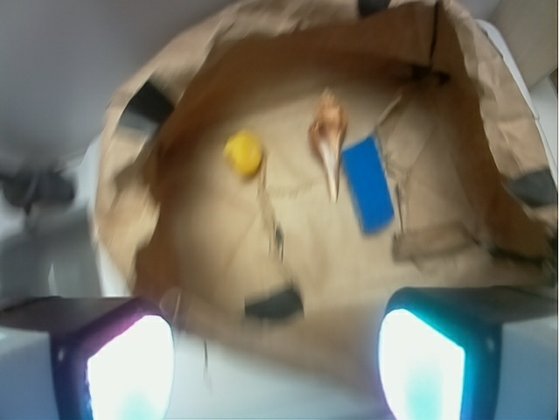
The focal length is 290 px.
- the surface at [273, 234] range from camera (cm): 24.1
- measured depth of the surface at [190, 178] (cm): 25.5
- the surface at [273, 234] / the surface at [319, 283] distance (cm): 5.4
- estimated depth of the surface at [319, 283] (cm): 23.0
